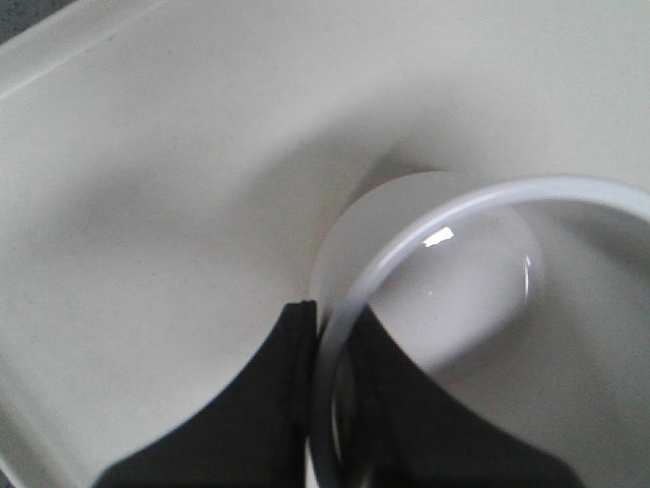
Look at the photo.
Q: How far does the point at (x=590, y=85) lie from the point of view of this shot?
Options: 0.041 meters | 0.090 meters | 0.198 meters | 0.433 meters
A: 0.198 meters
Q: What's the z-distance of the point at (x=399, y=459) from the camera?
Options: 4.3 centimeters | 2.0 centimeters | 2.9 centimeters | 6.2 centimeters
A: 6.2 centimeters
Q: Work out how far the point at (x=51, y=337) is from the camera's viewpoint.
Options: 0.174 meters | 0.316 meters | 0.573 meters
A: 0.174 meters
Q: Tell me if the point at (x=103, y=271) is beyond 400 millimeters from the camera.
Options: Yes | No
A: No
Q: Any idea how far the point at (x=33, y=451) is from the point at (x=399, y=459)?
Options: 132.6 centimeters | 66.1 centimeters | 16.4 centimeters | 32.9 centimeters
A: 16.4 centimeters
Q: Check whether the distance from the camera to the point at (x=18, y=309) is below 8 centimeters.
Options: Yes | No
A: No
